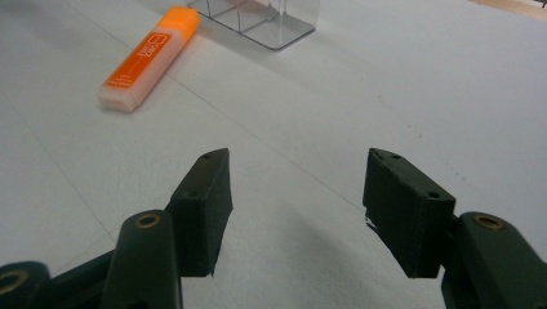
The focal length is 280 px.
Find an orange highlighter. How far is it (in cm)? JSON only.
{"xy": [124, 90], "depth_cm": 17.7}
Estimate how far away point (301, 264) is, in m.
0.126
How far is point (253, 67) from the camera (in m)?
0.219
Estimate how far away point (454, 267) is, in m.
0.065
